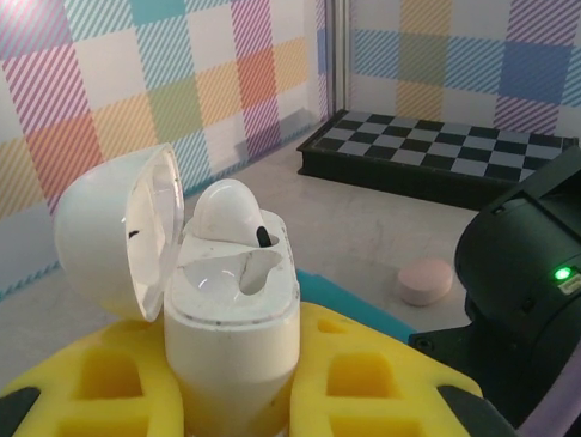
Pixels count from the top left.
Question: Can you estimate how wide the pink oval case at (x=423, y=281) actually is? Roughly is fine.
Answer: 2 inches

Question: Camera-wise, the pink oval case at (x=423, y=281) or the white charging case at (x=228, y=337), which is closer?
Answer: the white charging case

